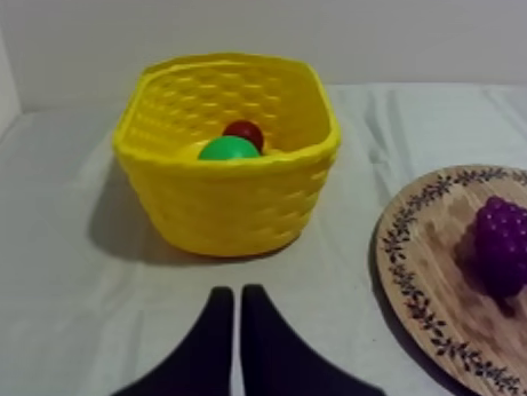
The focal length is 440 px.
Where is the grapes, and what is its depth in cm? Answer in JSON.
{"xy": [509, 246], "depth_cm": 30.0}
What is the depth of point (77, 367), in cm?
31.6
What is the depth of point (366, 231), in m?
0.402
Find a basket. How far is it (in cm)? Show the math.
Position in the image: (225, 198)
Endpoints: (116, 155), (336, 155)
Size in pixels = 336 - 116 = 220 px
True size ≈ 18.2 cm
Depth = focal length · true size / size in pixels = 440 · 18.2 / 220 = 36.4 cm
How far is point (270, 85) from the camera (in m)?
0.509
